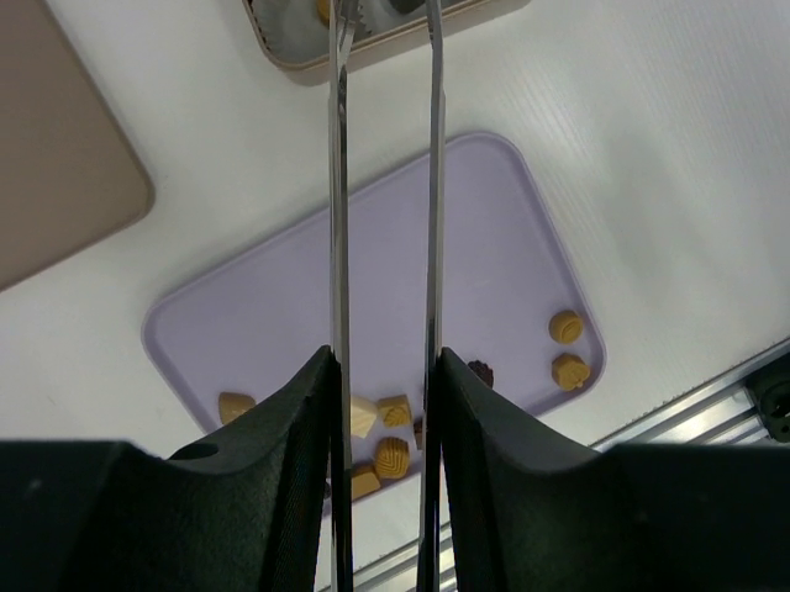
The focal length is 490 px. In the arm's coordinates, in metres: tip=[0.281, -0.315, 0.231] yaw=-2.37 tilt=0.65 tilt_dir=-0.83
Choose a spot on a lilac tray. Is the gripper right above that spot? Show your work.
Lilac tray: pixel (242, 326)
Going straight down, the gripper lands at: (379, 259)
Offset right in the picture ≈ -0.104 m
Offset up in the picture ≈ -0.051 m
Picture right, in the arm's axes = (cos(yaw), sin(yaw)) = (cos(-2.37), sin(-2.37)) = (-0.717, -0.697)
Picture up, in the arm's axes = (-sin(yaw), cos(yaw)) = (0.697, -0.717)
Move = offset right × picture right + offset up × picture up = -0.104 × (-0.717, -0.697) + (-0.051) × (0.697, -0.717) = (0.039, 0.109) m
New position = tip + move = (0.281, -0.315) + (0.039, 0.109) = (0.320, -0.206) m
Length of the move = √(0.039² + 0.109²) = 0.116 m
Lined up (within 0.02 m)? 0.116 ≥ 0.02, so no
